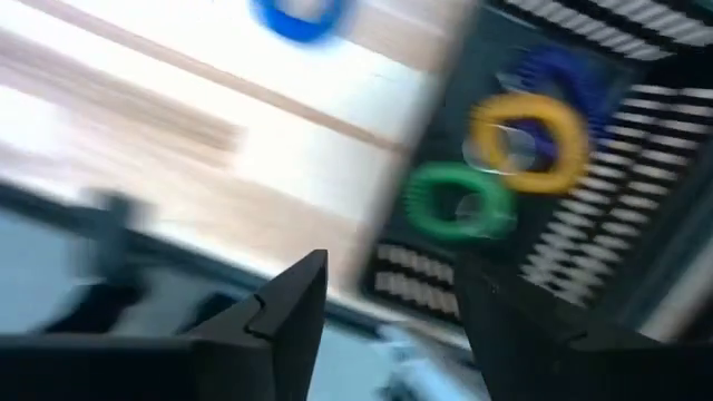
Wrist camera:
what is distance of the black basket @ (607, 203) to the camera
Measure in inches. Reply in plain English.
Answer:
Maybe 6.7 inches.
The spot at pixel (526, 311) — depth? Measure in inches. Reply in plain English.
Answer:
The depth is 2.7 inches.
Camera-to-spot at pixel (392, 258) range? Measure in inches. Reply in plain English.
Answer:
Approximately 7.2 inches.
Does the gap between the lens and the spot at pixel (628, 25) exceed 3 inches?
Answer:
yes
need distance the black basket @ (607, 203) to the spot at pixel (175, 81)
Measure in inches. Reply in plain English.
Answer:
Straight line: 8.8 inches.
